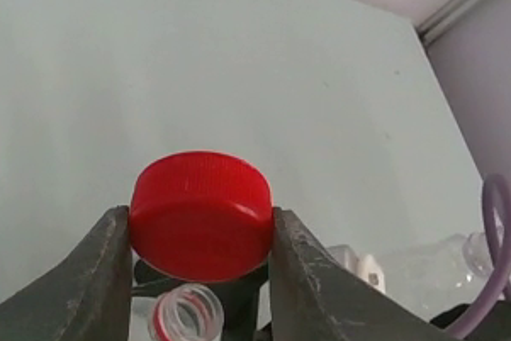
The estimated width of the small round red plastic cap at pixel (199, 204) is 3 cm.
Taking depth into account, the bottle at pixel (174, 324) and the small round red plastic cap at pixel (199, 204) are 21 cm apart.
